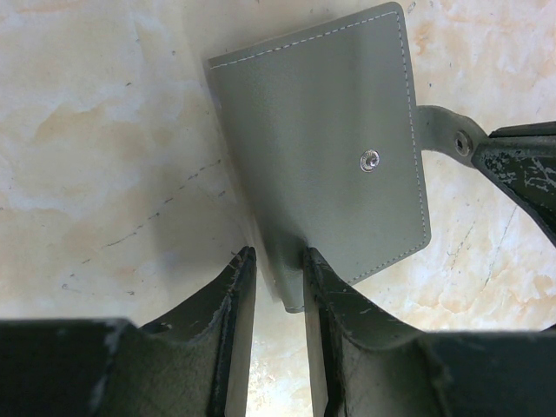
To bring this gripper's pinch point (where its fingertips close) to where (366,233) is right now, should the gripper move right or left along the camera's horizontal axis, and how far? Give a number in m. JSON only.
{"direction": "right", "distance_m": 0.037}

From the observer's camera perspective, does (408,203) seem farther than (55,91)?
Yes

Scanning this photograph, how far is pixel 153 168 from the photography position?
0.422 feet

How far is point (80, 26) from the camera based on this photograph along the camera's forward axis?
111mm

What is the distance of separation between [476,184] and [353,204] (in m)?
0.109

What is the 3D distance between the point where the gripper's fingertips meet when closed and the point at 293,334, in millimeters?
47

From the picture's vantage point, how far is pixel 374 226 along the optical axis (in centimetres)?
15.8

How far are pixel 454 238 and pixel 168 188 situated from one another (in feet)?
0.547

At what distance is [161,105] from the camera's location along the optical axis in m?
0.126

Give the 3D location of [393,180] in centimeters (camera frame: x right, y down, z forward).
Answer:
(4.7, -1.2, 15.4)

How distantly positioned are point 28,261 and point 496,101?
23.4cm

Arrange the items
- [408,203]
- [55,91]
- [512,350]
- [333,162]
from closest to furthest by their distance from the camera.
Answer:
[512,350]
[55,91]
[333,162]
[408,203]

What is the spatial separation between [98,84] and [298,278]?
10.0 centimetres

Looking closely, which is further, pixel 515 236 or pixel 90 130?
pixel 515 236

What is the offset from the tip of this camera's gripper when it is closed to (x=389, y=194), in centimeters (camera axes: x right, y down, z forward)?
(4.6, -2.5, 0.6)

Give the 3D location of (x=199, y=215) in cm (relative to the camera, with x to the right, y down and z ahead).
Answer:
(-2.9, 0.3, 14.0)

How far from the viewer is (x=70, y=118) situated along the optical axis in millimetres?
114

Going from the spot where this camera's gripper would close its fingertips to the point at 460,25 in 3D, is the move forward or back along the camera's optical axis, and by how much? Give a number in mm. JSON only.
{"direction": "forward", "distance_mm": 35}

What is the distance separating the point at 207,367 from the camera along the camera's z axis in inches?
2.37

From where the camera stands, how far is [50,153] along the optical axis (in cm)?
11.4

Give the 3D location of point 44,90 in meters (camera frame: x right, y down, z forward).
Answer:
(-0.069, -0.035, 0.110)

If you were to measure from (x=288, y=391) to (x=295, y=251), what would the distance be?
78mm

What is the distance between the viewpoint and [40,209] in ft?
0.377

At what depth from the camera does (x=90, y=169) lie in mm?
120

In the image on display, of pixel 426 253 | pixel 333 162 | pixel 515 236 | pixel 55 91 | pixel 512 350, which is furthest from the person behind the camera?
pixel 515 236

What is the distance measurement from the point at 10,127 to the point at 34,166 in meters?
0.012

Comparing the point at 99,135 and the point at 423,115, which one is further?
the point at 423,115
